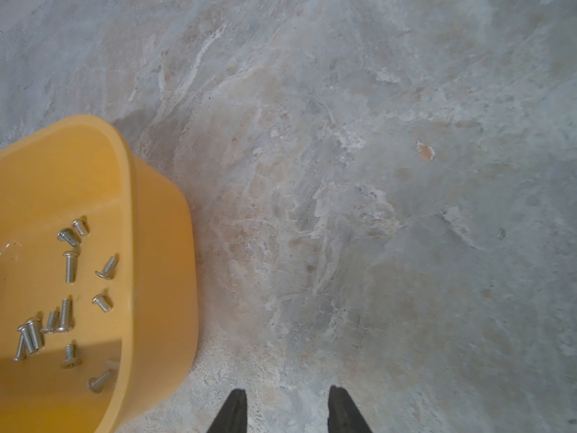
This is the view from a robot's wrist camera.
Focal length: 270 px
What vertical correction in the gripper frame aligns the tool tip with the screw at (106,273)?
down by 2.1 centimeters
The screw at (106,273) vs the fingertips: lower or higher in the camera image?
higher
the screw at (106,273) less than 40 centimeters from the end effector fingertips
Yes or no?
yes
